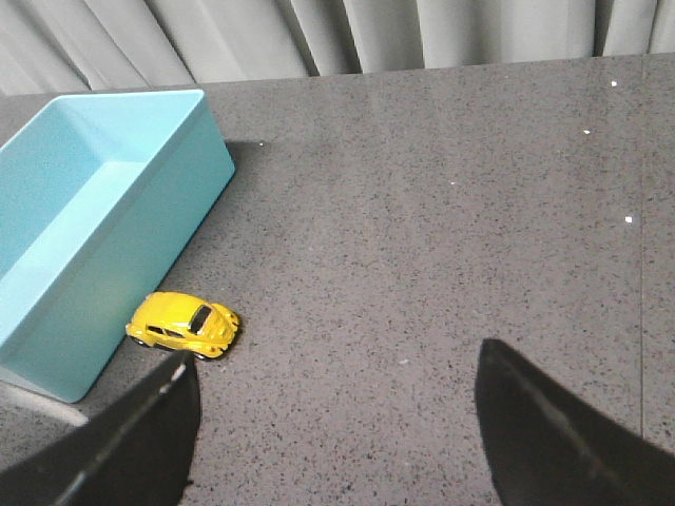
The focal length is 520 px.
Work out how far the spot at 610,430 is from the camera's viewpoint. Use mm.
77 mm
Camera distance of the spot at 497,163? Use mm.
499 mm
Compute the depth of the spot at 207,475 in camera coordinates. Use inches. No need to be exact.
15 in
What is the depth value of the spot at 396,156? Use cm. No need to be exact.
55 cm
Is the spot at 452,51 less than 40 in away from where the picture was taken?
Yes
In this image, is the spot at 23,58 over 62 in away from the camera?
No
